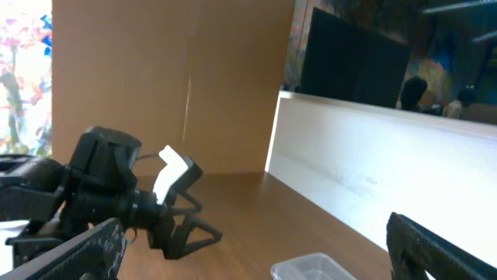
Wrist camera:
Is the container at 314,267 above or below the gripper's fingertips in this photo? below
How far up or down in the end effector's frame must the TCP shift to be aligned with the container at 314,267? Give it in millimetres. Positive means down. 339
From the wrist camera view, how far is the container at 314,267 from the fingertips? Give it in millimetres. 442
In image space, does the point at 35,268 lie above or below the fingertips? below
